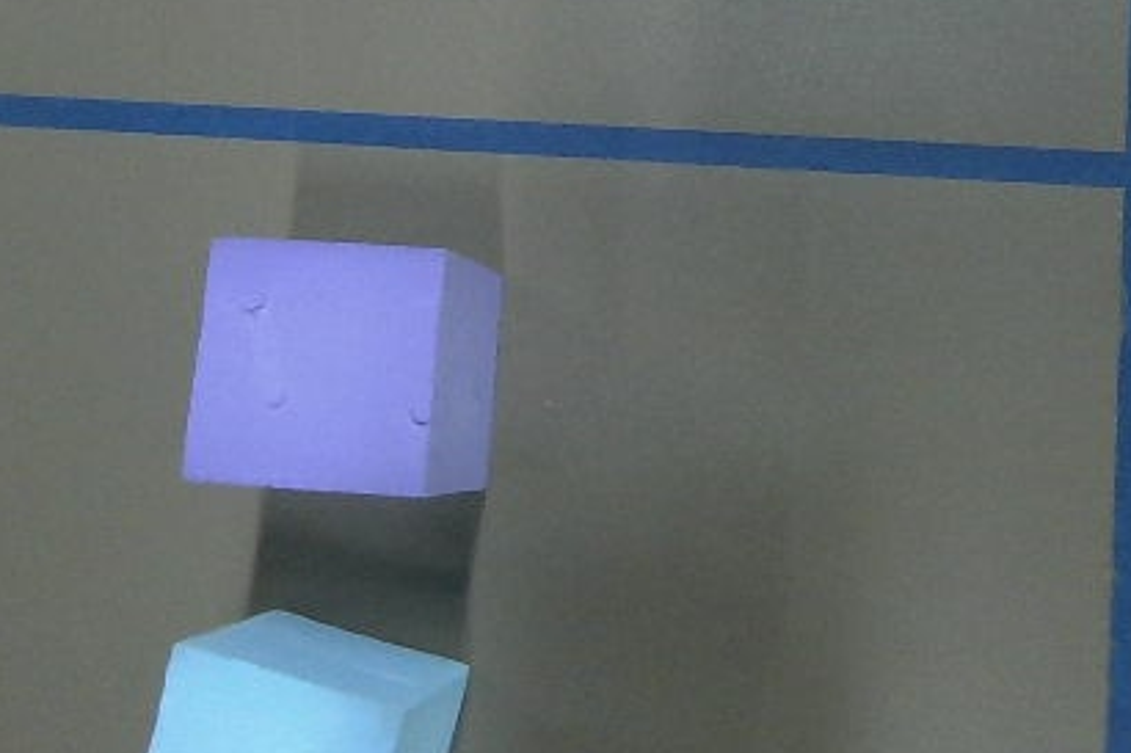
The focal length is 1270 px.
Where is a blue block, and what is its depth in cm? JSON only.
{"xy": [299, 751], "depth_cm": 28.9}
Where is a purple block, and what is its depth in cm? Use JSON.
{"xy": [348, 354], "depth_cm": 30.3}
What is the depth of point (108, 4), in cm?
39.2
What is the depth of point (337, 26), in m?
0.39
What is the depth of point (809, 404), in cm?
36.3
